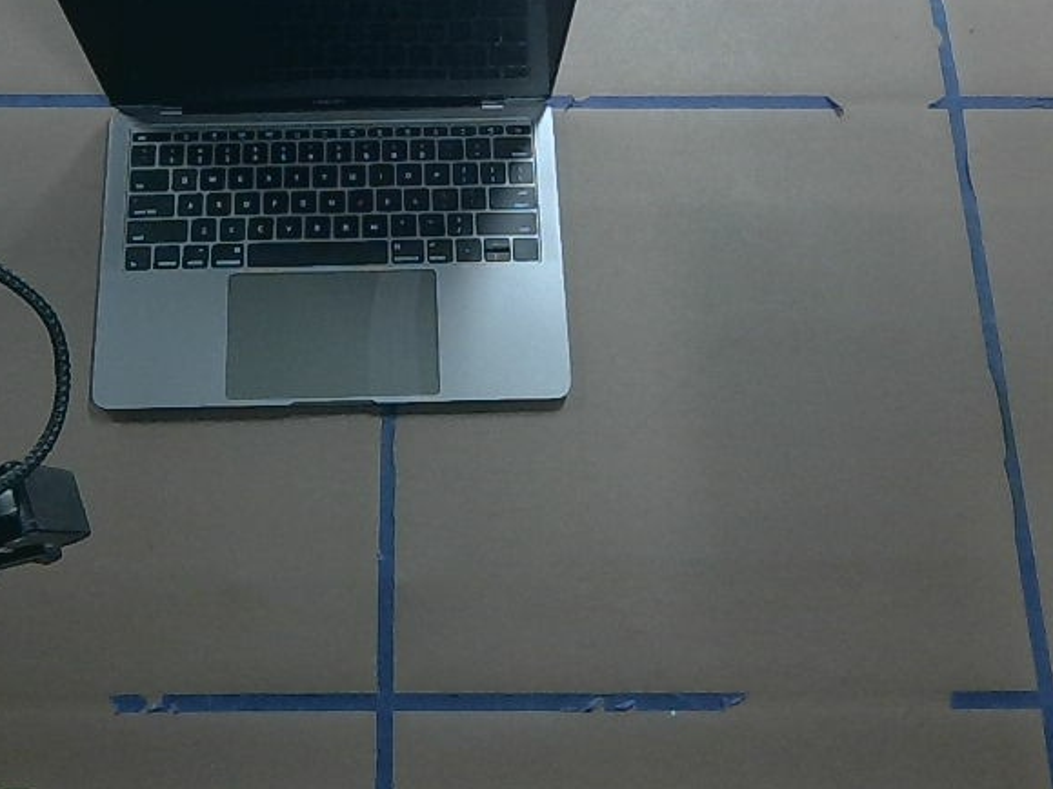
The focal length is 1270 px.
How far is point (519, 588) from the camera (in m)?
0.782
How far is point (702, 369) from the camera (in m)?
0.829
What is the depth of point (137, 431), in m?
0.814
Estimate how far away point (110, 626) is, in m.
0.770
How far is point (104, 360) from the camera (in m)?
0.819
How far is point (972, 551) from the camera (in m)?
0.790
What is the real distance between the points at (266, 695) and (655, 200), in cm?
40.8
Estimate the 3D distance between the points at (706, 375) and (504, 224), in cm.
16.5
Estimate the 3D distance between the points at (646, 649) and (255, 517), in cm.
25.2
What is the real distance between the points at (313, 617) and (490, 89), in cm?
37.4
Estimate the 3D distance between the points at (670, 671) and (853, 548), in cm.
14.0
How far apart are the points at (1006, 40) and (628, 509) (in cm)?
45.0
